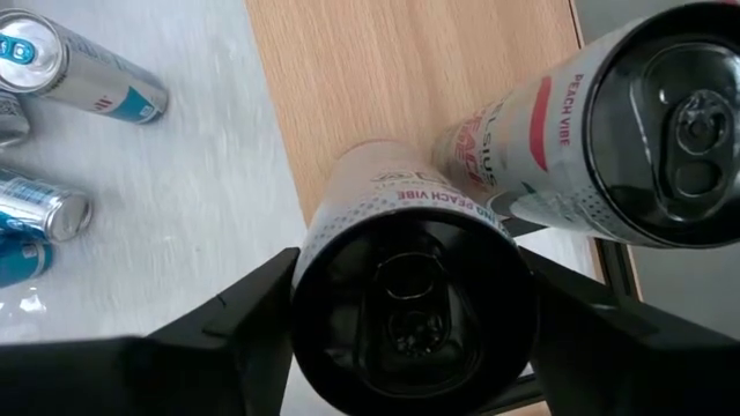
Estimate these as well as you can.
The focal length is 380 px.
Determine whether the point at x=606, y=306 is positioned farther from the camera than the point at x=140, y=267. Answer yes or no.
no
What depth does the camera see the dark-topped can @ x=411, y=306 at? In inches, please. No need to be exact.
3 in
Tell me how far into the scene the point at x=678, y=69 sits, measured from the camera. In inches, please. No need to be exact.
4 in
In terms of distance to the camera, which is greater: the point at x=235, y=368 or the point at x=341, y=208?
the point at x=341, y=208
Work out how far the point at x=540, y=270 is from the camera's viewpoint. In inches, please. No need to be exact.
3 in
